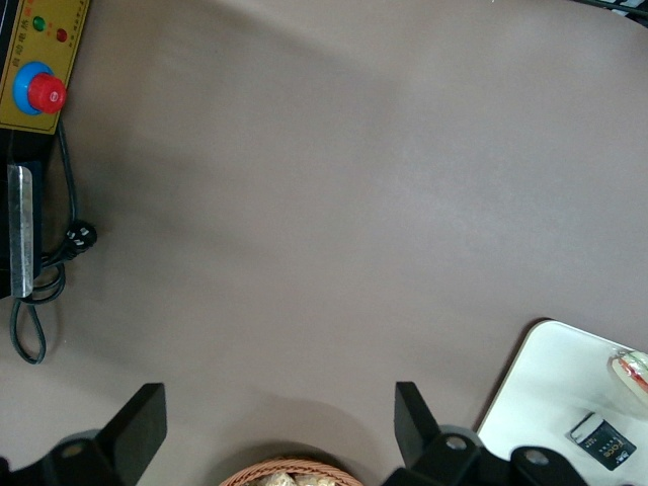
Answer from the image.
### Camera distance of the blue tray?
Blue tray not found

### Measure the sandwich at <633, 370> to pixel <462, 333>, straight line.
206 millimeters

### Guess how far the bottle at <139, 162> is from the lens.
No bottle in view

